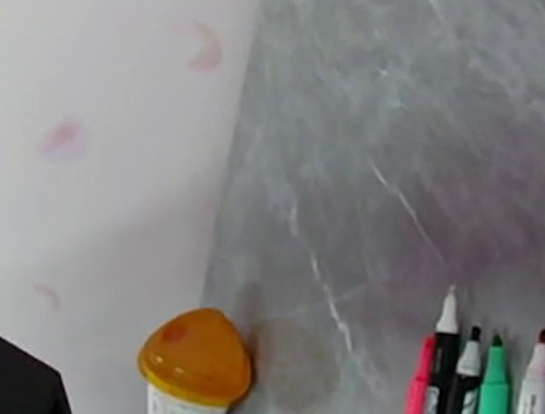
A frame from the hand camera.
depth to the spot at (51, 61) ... 73.3 cm
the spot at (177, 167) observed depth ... 79.3 cm
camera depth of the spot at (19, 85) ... 72.3 cm
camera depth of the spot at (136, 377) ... 79.5 cm
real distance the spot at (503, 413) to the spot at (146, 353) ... 33.1 cm
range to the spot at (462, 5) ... 44.6 cm
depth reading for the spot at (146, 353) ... 58.8 cm
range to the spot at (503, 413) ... 34.3 cm
